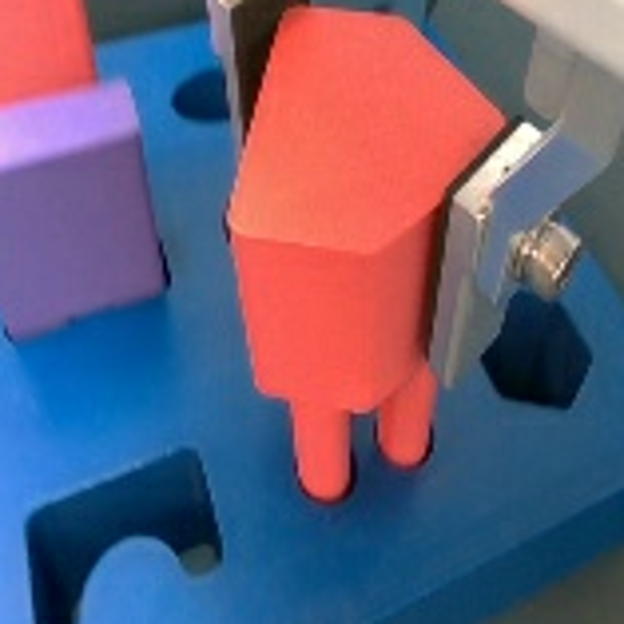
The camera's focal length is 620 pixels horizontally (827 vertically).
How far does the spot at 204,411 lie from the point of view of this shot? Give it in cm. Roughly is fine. 19 cm
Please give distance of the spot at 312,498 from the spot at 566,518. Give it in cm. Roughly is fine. 8 cm
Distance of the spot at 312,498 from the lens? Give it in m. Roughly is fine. 0.18 m
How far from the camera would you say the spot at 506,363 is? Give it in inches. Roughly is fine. 10 in
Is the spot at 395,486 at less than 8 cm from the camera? nope
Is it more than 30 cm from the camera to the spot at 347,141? nope
